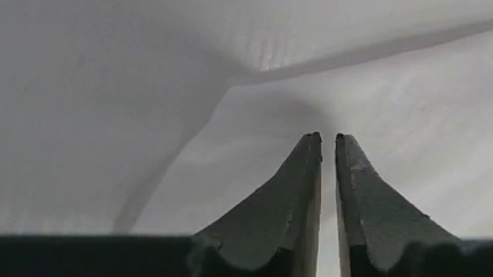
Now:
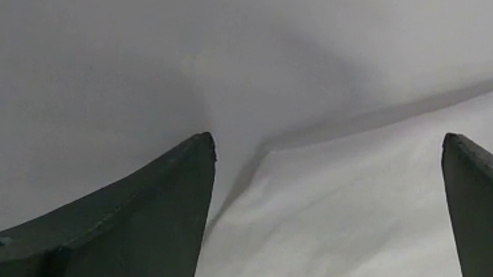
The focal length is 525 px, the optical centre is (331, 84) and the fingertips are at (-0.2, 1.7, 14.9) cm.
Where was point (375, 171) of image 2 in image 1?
[349, 113]
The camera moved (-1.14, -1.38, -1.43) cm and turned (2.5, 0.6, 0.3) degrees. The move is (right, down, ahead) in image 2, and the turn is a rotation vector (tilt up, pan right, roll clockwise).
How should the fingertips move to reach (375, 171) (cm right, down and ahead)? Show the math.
Same point in image 1: (349, 113)
Lens distortion: small
Corrected for the turn = (349, 113) rotated by (-2.5, -0.6, -0.3) degrees = (344, 136)
Parallax in y = 136 - 171 = -35 px
Pixels from centre = 136 - 84 = 52 px
Depth = (focal length * move down - pixels from centre * move ahead) / parallax = (525 * (-1.38) - 52 * (-1.43)) / (-35) = (-724.5 - (-74.36)) / (-35) = -650.14 / (-35) = 18.6 cm
Right of the camera = (x - centre x) * depth / focal length = (375 - 331) * 18.6 / 525 = 1.6 cm
Down from the camera = (y - centre y) * depth / focal length = (171 - 84) * 18.6 / 525 = 3.1 cm
From the fingertips = (right, down, depth) - fingertips = (1.6, 3.1, 18.6) - (-0.2, 1.7, 14.9) = (1.8, 1.4, 3.7) cm
Between the fingers? no
